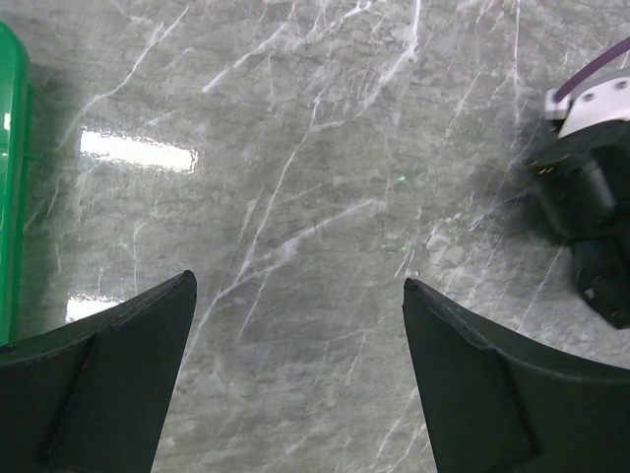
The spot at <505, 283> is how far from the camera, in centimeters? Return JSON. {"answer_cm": 37.9}
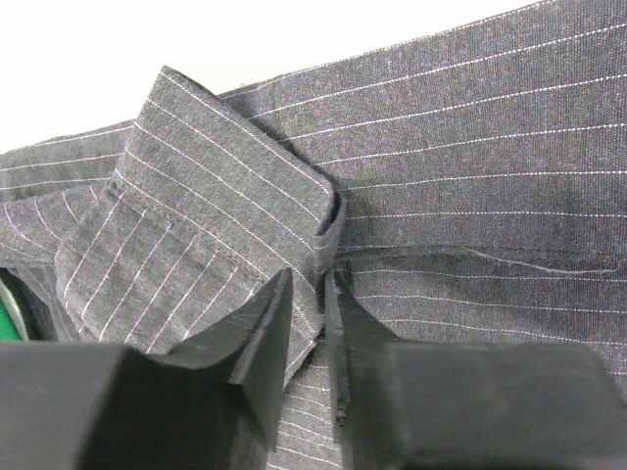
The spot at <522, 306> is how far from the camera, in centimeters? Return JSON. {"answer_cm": 14.1}
